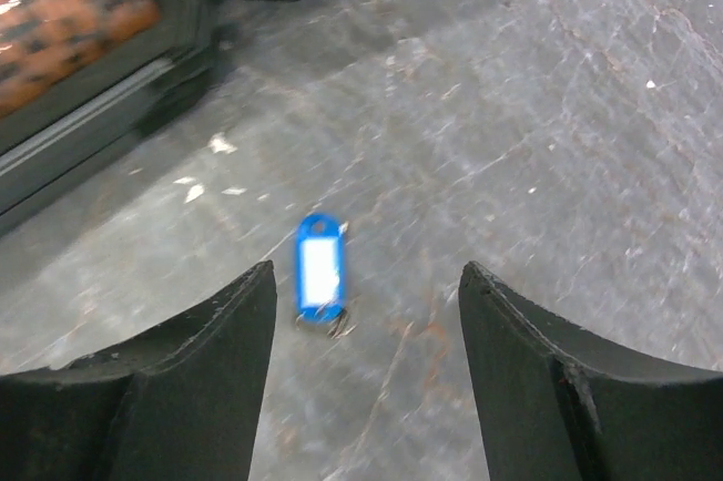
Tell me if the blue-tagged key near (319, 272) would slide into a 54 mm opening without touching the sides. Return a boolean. true
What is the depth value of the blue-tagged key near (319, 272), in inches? 8.5 in
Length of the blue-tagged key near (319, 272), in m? 0.051 m
